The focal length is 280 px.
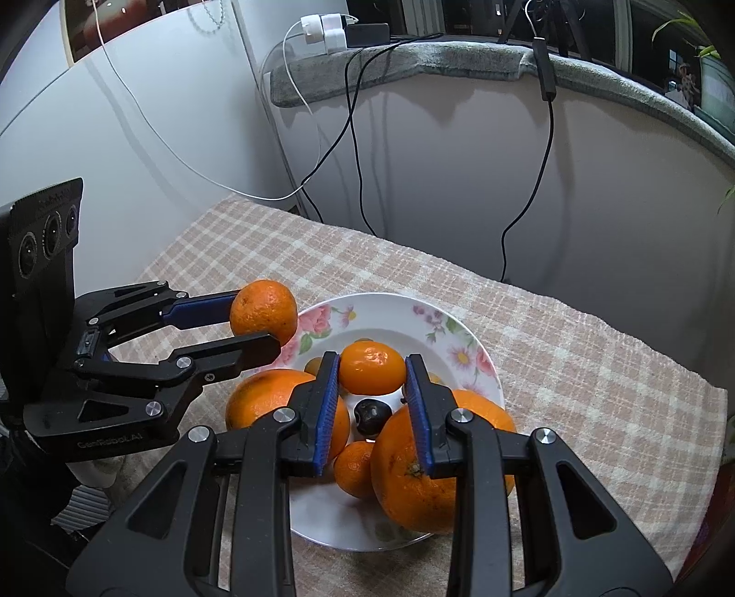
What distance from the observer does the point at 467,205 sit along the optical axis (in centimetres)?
38.1

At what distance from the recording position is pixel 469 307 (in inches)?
9.18

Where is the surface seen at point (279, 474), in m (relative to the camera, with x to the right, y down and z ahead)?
(-0.022, 0.046, 0.057)

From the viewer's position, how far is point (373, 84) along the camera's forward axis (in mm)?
310

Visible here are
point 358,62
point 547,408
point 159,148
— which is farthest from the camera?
point 159,148

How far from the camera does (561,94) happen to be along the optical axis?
0.613ft

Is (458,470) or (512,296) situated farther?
(512,296)

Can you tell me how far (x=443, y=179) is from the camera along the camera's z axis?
0.374m

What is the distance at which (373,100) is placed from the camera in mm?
336

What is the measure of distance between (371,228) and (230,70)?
1.410ft

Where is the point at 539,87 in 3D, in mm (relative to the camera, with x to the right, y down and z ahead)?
(177, -212, 197)

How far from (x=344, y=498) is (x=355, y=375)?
10.4 cm

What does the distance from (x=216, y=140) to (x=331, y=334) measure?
441mm

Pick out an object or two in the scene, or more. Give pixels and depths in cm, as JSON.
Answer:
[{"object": "grey ledge", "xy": [437, 60], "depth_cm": 23.0}, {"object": "checked beige cloth", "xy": [574, 368], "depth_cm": 17.7}, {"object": "smaller smooth mandarin", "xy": [372, 374], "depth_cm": 10.8}, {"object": "small orange fruit", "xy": [356, 469], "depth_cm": 13.4}, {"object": "dark round fruit", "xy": [370, 416], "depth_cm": 16.6}, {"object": "plate", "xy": [464, 340], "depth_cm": 18.1}]

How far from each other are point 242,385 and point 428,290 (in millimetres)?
175

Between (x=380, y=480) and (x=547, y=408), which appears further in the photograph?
(x=547, y=408)

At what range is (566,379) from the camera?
0.173m

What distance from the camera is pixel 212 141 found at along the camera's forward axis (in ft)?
1.327
